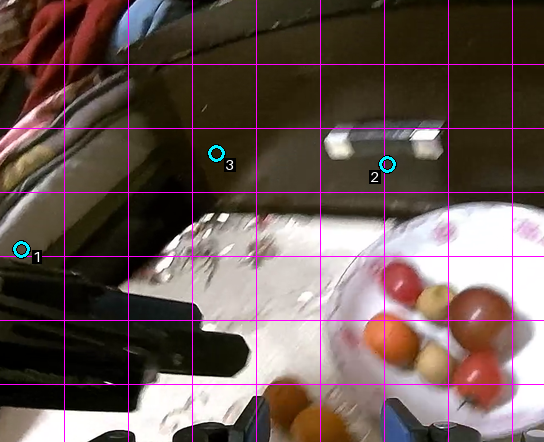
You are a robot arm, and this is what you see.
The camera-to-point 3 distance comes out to 0.44 metres.
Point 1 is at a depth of 0.37 metres.
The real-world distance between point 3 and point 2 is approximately 0.19 metres.
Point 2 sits 0.33 metres from the camera.
